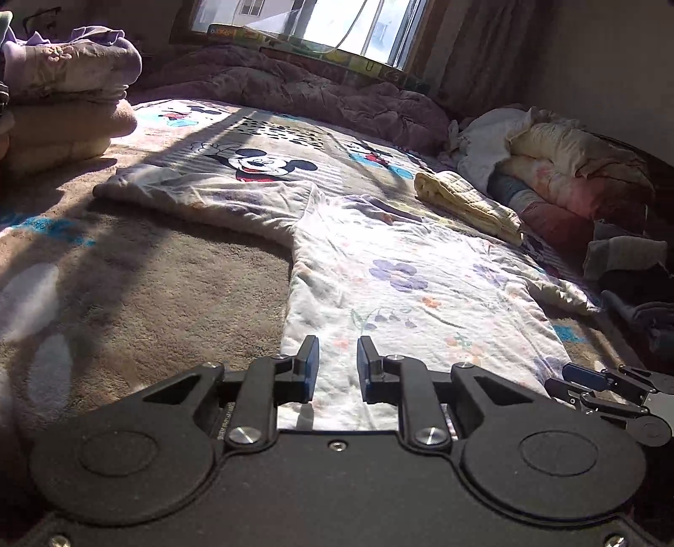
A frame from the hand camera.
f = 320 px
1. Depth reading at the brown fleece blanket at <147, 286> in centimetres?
19.5 cm.
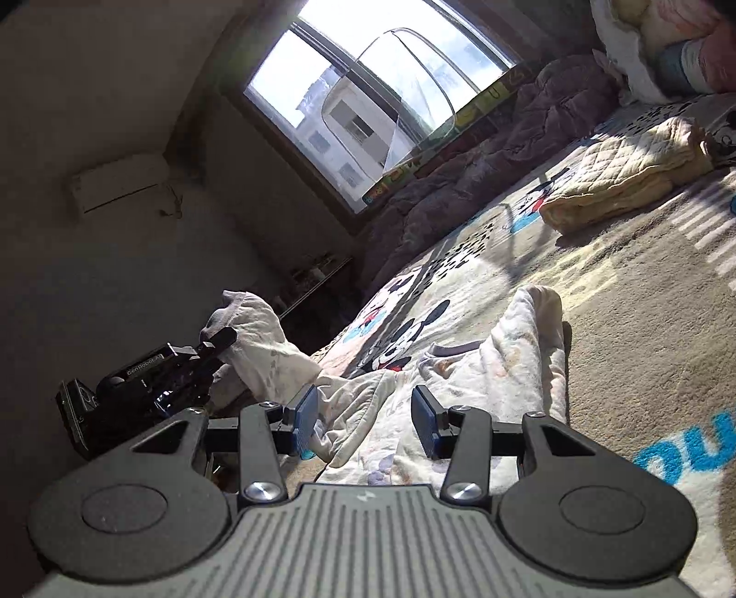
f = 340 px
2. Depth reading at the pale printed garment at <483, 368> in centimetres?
21.4 cm.
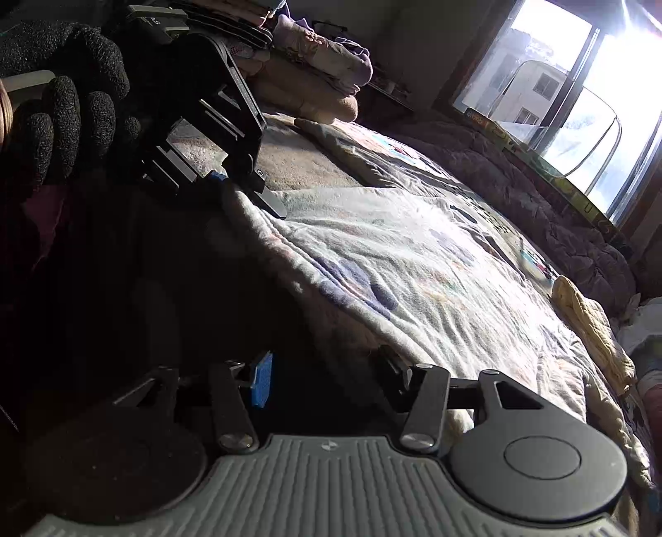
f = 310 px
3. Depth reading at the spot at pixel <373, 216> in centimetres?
26.0 cm.
